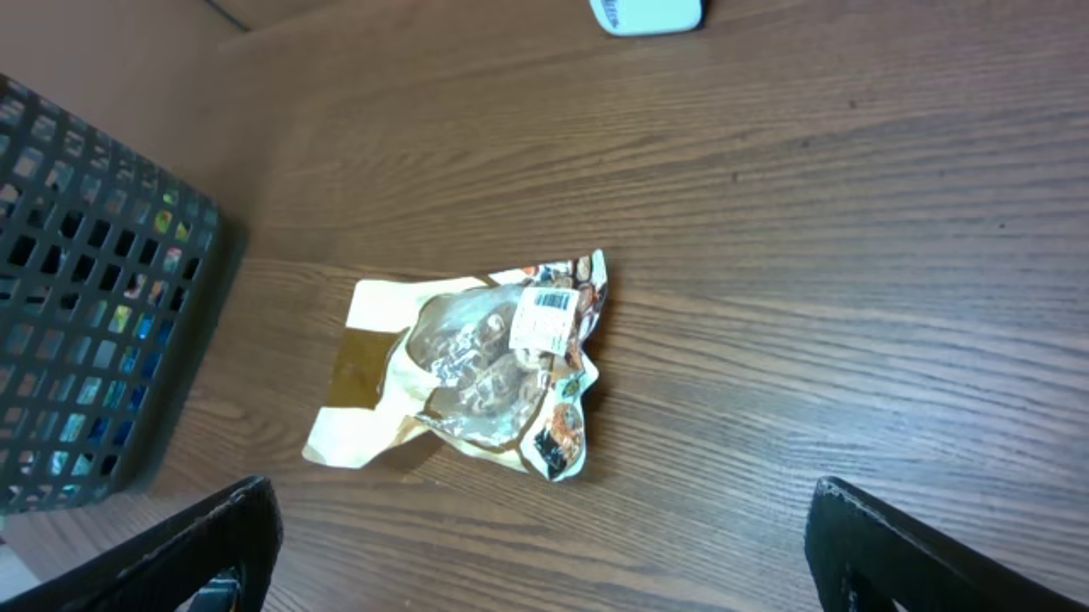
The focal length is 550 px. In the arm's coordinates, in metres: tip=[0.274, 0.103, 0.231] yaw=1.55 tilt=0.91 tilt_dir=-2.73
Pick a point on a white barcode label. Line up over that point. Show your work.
White barcode label: pixel (541, 323)
Spot straight below the gripper: (759, 514)
Offset right in the picture ≈ -0.115 m
Offset up in the picture ≈ 0.117 m
Picture right, in the arm's axes = (cos(yaw), sin(yaw)) = (cos(1.55), sin(1.55)) = (0.021, 1.000)
Picture up, in the arm's axes = (-sin(yaw), cos(yaw)) = (-1.000, 0.021)
Move = offset right × picture right + offset up × picture up = -0.115 × (0.021, 1.000) + 0.117 × (-1.000, 0.021) = (-0.119, -0.113) m
Target = tip + move = (0.274, 0.103) + (-0.119, -0.113) = (0.155, -0.010) m
Length of the move = √((-0.119)² + (-0.113)²) = 0.164 m
Lined up before the move (within 0.02 m)? 0.164 ≥ 0.02, so no
